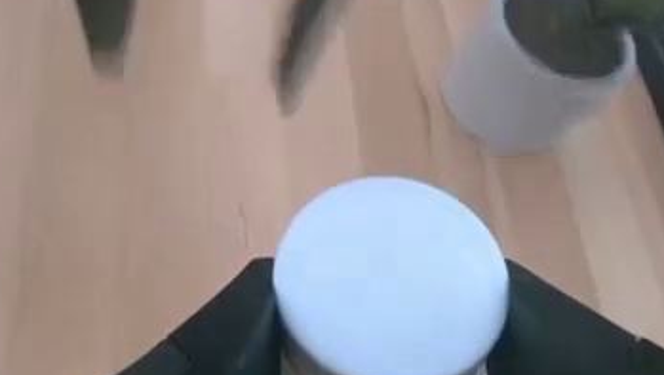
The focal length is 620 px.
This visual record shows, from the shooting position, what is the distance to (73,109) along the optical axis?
1.100ft

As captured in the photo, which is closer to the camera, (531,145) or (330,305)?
(330,305)

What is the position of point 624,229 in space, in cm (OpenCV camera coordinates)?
(19.1, 2.7, 41.0)

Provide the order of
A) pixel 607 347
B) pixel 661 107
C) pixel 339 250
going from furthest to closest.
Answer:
pixel 661 107 > pixel 339 250 > pixel 607 347

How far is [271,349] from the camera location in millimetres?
93

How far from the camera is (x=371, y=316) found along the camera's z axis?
8.9cm

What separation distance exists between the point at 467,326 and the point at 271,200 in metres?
0.261

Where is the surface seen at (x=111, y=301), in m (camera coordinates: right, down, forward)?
(-0.108, 0.056, 0.296)

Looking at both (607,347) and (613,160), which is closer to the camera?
(607,347)

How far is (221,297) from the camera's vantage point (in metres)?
0.086

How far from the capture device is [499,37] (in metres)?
0.357

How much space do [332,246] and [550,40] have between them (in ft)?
1.046

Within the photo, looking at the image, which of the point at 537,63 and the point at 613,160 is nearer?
the point at 537,63

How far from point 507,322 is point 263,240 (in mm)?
254

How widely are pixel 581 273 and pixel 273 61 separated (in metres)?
0.232

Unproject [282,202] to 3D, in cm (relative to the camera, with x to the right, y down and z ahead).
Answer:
(-2.8, 0.9, 34.7)

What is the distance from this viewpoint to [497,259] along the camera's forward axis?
9.6cm

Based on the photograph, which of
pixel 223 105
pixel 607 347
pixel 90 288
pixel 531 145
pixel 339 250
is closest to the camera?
pixel 607 347

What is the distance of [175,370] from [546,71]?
325 mm

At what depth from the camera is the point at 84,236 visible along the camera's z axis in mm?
306

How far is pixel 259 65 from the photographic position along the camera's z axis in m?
0.385

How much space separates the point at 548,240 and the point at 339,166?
0.458 ft

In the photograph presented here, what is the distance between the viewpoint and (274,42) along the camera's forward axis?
39.6 cm
